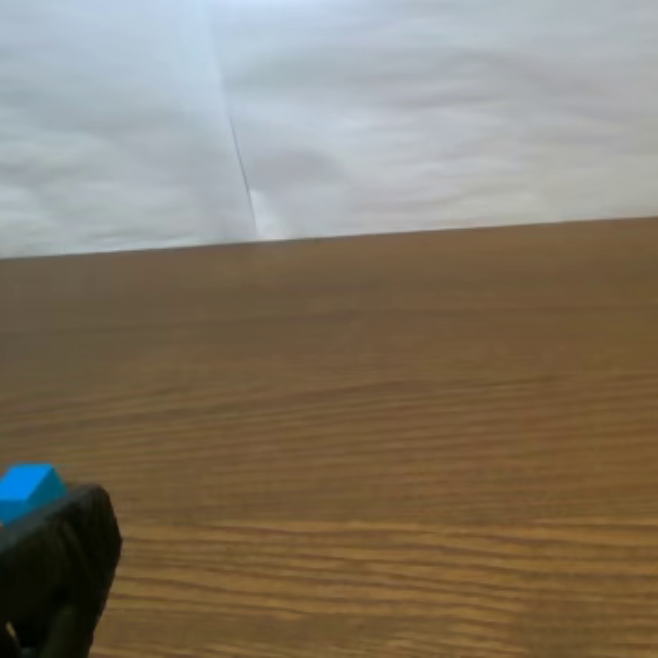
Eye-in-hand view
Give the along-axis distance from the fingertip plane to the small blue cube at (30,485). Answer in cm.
17.7 centimetres
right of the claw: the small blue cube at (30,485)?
No
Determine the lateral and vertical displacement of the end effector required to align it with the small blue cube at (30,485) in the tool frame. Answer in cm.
Left: 21.1 centimetres and down: 15.9 centimetres
